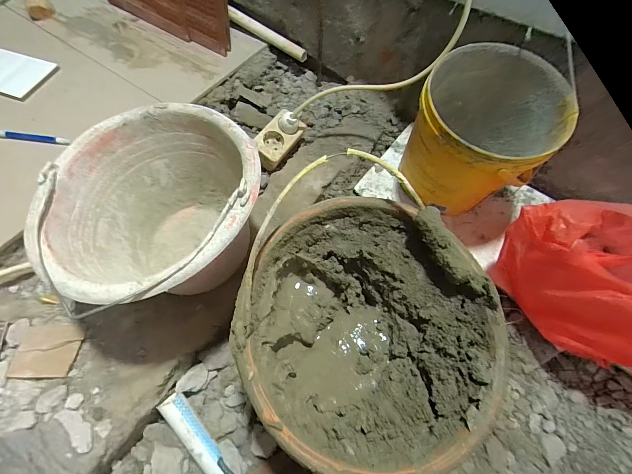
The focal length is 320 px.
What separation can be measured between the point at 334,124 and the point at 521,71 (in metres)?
0.313

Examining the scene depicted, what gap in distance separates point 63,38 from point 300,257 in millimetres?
731

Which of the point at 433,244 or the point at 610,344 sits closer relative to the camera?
the point at 433,244

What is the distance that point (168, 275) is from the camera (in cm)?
29.2

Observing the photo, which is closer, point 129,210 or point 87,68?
point 129,210

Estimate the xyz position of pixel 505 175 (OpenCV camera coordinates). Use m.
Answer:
(0.240, -0.078, 0.399)

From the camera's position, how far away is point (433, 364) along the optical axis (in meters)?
0.321

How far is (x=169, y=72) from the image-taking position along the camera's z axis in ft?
2.061

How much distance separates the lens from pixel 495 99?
50.5 centimetres

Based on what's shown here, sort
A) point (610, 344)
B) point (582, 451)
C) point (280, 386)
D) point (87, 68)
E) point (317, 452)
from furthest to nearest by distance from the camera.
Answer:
point (87, 68)
point (582, 451)
point (610, 344)
point (280, 386)
point (317, 452)

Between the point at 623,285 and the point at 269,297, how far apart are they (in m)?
0.390

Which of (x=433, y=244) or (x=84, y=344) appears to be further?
(x=84, y=344)

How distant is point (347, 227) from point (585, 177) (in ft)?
1.457

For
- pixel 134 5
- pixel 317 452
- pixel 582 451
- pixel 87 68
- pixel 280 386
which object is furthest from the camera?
pixel 134 5

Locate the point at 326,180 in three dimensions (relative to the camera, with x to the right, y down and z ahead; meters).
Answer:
(0.018, -0.102, 0.568)

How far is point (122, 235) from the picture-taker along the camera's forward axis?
0.443 metres

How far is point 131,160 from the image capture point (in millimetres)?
438

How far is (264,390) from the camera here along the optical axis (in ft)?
0.995

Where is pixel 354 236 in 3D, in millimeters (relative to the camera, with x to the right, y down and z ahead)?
(48, -1, 390)

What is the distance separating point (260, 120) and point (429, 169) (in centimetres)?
35.0

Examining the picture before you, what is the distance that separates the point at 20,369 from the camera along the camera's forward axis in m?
0.406

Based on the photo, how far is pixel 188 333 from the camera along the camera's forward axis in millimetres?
432

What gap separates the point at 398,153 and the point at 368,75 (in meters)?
0.169
